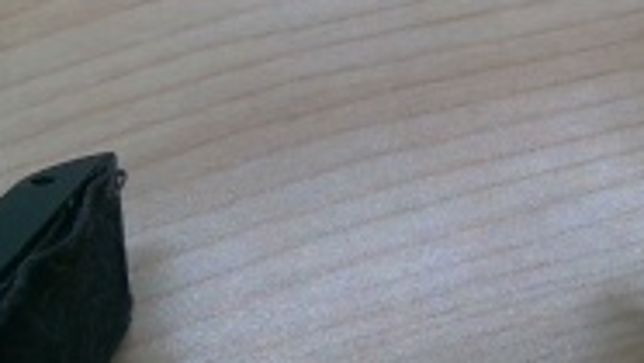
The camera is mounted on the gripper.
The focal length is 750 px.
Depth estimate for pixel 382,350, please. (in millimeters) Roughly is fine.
101 mm

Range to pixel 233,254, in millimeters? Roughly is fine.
107 mm

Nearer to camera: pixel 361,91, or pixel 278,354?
pixel 278,354

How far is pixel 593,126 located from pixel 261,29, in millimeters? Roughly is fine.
56 mm

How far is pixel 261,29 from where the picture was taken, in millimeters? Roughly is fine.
126 mm

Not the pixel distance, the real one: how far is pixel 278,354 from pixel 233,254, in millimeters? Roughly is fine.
16 mm

